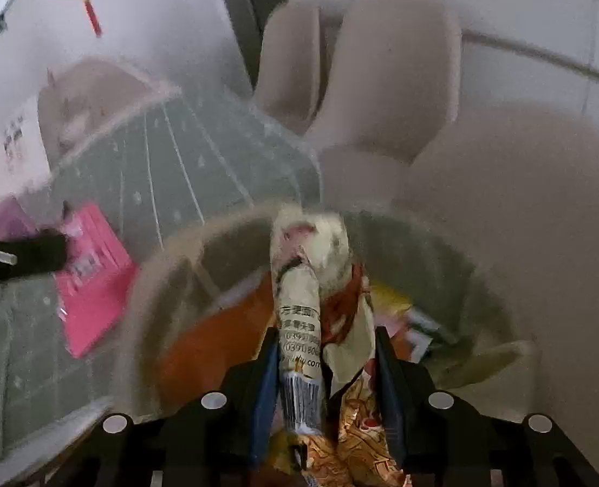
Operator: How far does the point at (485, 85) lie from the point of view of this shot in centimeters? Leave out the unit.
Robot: 72.5
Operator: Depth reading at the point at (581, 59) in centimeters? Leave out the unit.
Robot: 44.3
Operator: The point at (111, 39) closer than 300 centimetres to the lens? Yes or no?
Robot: yes
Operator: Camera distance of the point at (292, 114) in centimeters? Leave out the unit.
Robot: 120.0
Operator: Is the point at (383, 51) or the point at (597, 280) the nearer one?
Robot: point at (597, 280)
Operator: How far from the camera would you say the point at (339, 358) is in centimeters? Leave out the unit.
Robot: 10.7
